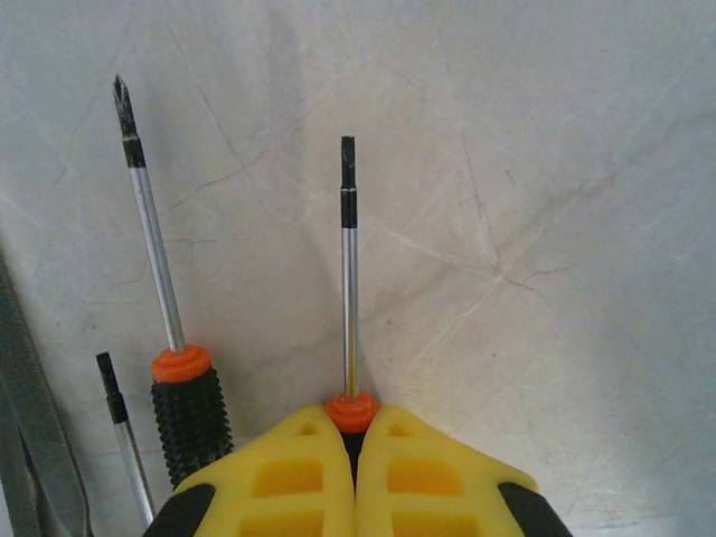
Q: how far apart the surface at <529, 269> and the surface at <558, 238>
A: 8 mm
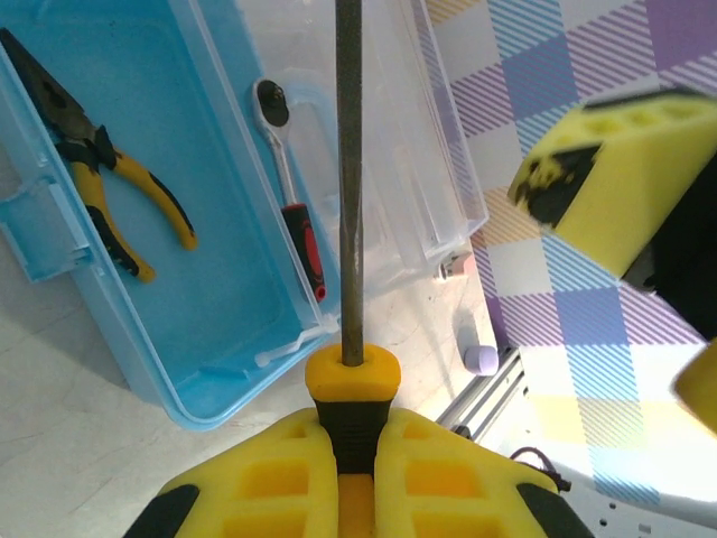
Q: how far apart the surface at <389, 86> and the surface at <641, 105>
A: 453 mm
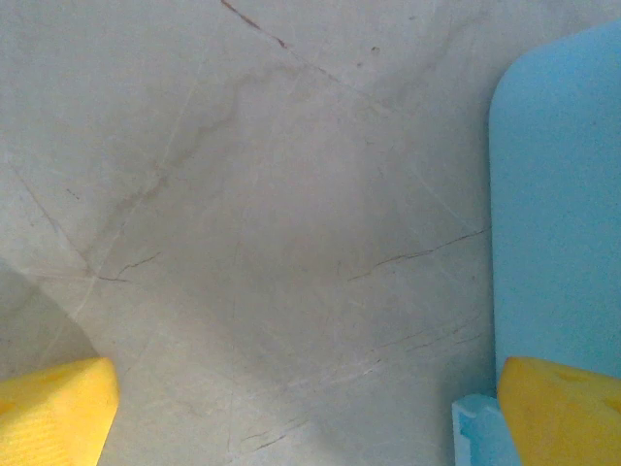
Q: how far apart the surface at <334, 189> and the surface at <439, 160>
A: 34 mm
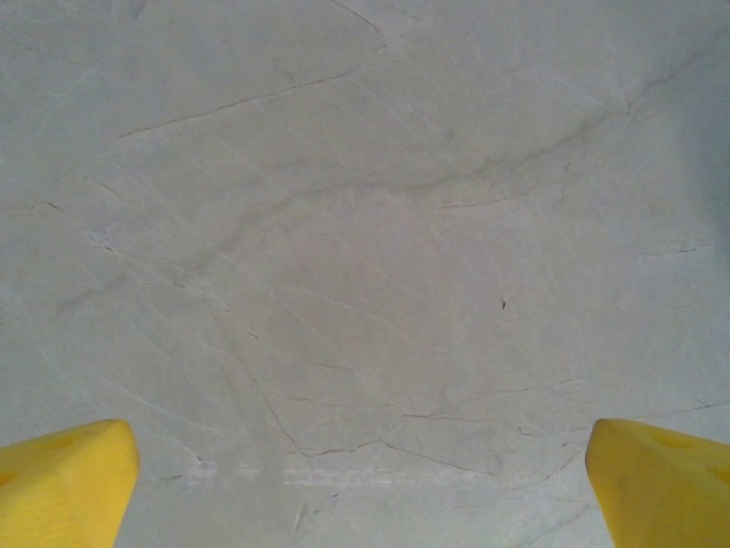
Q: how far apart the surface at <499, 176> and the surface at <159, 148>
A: 148 mm
